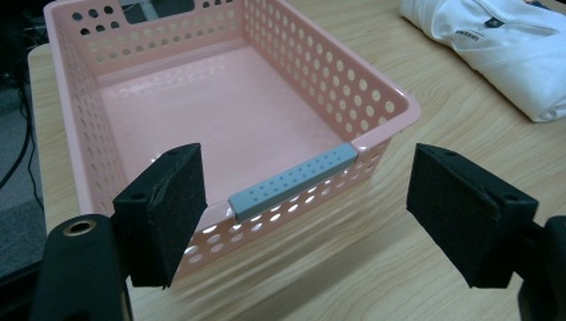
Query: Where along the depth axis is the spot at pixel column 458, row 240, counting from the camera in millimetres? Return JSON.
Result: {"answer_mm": 80}
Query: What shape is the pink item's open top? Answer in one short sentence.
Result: It is a rectangle with rounded corners.
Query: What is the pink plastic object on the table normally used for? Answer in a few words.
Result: Holding or storing things
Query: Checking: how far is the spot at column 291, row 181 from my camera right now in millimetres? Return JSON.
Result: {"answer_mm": 156}
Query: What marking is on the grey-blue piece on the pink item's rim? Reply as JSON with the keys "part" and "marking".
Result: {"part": "grey-blue piece on the rim", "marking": "rows of small dots"}
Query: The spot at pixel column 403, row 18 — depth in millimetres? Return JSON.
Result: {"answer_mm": 454}
